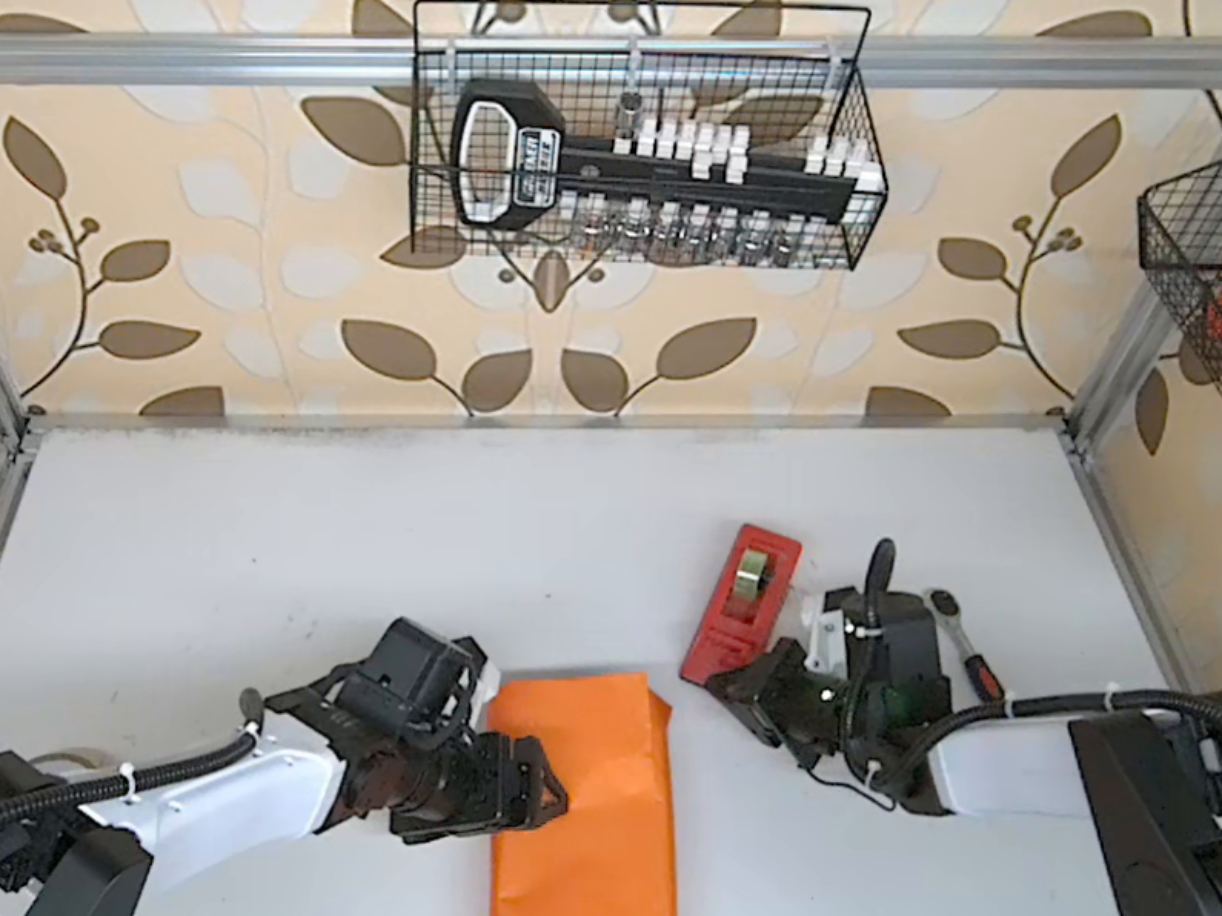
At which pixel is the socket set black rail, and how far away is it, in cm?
(514, 165), 85.8 cm
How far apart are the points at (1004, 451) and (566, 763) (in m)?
0.639
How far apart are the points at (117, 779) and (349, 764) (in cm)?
16.3
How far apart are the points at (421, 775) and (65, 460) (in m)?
0.658
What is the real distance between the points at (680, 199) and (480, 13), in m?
0.230
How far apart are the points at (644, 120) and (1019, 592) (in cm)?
59.5
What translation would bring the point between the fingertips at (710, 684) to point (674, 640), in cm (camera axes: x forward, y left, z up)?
6.4, 2.1, 3.3
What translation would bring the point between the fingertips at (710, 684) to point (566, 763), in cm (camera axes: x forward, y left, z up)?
-9.1, 13.3, -5.0
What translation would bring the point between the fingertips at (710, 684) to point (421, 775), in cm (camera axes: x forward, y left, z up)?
-22.4, 24.1, -3.2
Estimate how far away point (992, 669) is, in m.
1.020
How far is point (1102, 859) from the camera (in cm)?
54.7
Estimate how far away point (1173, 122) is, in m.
0.990
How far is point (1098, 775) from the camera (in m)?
0.539
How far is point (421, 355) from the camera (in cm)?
119.7
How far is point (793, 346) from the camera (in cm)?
118.9
